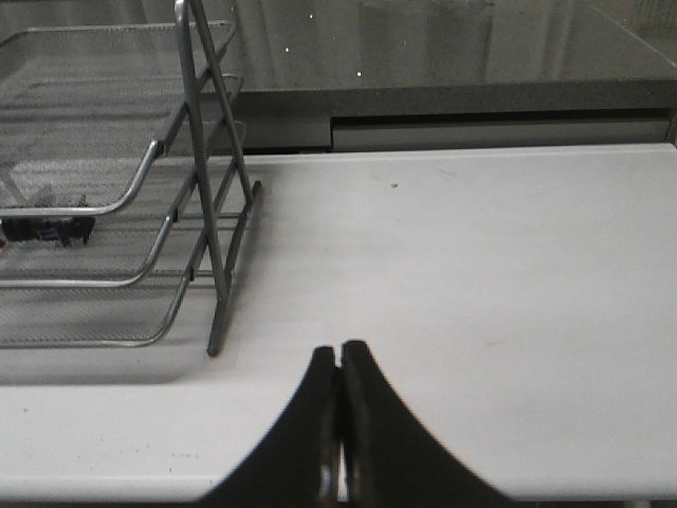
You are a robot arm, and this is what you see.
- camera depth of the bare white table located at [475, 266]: 20.5 in.
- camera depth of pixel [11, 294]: 20.0 in.
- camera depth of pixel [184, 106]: 15.9 in.
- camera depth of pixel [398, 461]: 2.7 in.
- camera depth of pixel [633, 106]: 25.7 in.
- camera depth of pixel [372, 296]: 19.4 in.
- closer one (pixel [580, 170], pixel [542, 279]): Pixel [542, 279].
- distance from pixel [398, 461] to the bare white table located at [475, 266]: 18.4 in.
